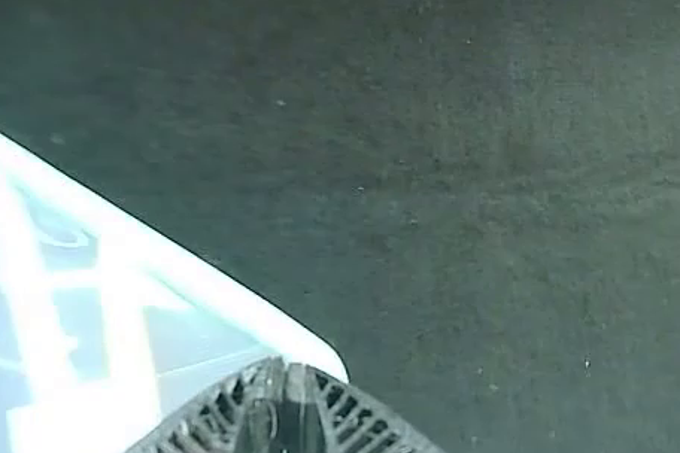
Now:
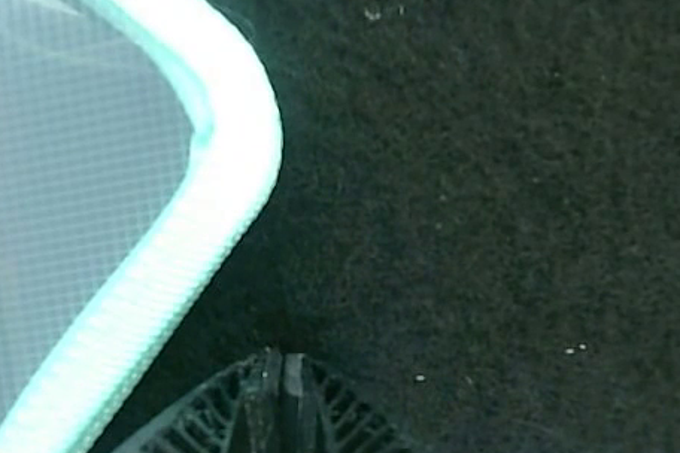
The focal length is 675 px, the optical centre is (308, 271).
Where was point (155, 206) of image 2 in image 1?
hidden
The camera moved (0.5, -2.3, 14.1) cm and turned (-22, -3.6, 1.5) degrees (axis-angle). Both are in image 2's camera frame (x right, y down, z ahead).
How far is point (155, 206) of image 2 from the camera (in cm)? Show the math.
Match in image 1: hidden, so can't triangulate
Depth by eye ≈ 13.2 cm
